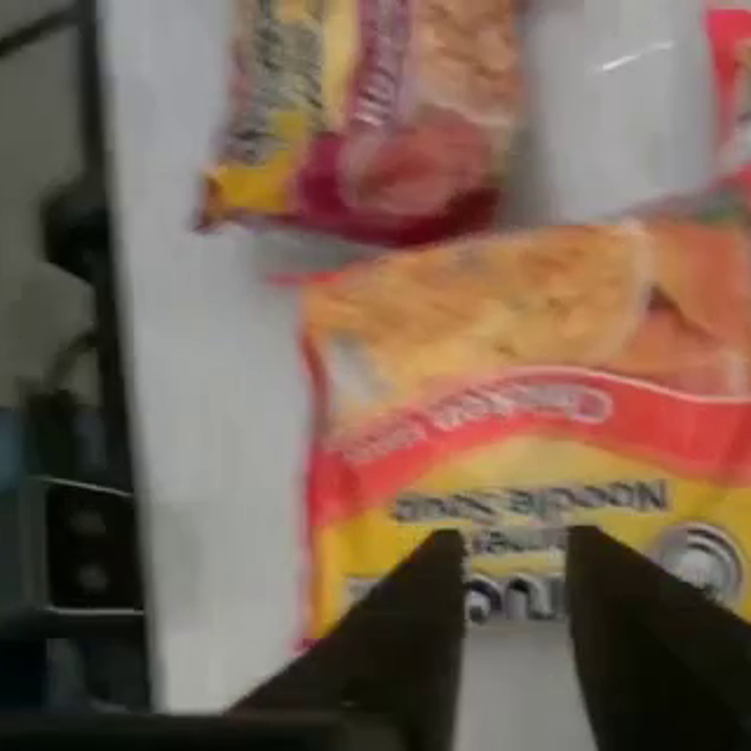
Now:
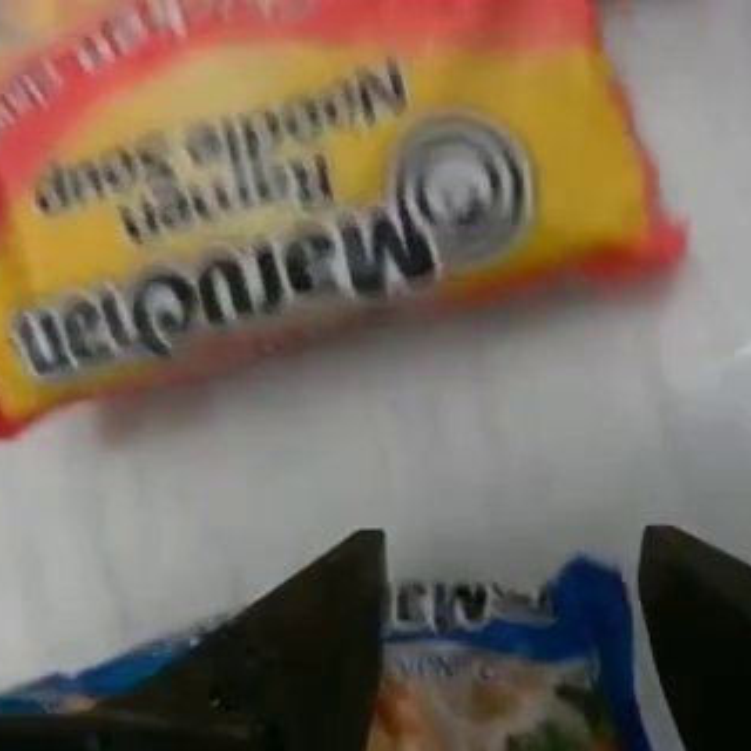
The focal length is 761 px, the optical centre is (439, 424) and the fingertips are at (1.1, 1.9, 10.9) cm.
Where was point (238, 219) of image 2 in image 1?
[538, 556]
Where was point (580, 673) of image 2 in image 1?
out of view
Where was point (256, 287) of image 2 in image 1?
[546, 606]
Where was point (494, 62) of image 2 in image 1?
[730, 496]
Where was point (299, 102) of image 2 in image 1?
[592, 491]
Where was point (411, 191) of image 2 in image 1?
[666, 566]
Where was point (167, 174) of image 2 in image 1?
[491, 516]
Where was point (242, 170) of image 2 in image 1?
[547, 525]
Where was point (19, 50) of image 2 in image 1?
[388, 405]
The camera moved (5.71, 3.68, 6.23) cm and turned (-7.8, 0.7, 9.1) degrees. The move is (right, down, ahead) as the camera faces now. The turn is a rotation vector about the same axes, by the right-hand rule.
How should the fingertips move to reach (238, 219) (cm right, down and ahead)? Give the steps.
Match in image 1: (538, 556)
Lens distortion: small
Without the rotation = (538, 556) rotated by (7.8, -0.7, -9.1) degrees = (539, 435)
Shift in x = 539 - 238 = 301 px
Pixels from centre = 539 - 439 = 100 px
Depth = (focal length × move right - pixels from centre × move ahead) / shift = (761 × 5.71 - 100 × 6.23) / 301 = (4345.31 - 623) / 301 = 3722.31 / 301 = 12.4 cm
Right of the camera = (x - centre x) × depth / focal length = (238 - 439) × 12.4 / 761 = -3.3 cm
Down from the camera = (y - centre y) × depth / focal length = (219 - 424) × 12.4 / 761 = -3.3 cm
Offset = (right, down, depth) - fingertips = (-3.3, -3.3, 12.4) - (1.1, 1.9, 10.9) = (-4.4, -5.2, 1.5) cm
Between the fingers? no
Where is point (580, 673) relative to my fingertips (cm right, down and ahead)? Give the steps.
Match in image 1: out of view, so can't triangulate
Depth by eye ≈ 10.1 cm
Right of the camera = (x - centre x) × depth / focal length = (580 - 439) × 10.1 / 761 = 1.9 cm
Down from the camera = (y - centre y) × depth / focal length = (673 - 424) × 10.1 / 761 = 3.3 cm
Offset = (right, down, depth) - fingertips = (1.9, 3.3, 10.1) - (1.1, 1.9, 10.9) = (0.8, 1.4, -0.8) cm
Between the fingers? maybe
